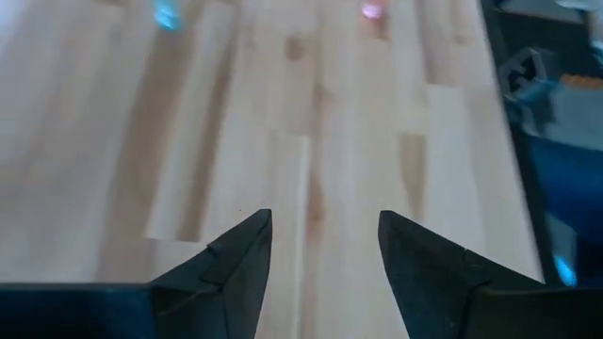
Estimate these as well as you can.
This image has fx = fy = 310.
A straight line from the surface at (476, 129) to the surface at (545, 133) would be 3 inches long.
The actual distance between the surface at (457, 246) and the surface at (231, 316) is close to 2 inches.
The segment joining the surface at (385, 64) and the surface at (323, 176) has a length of 6 inches.
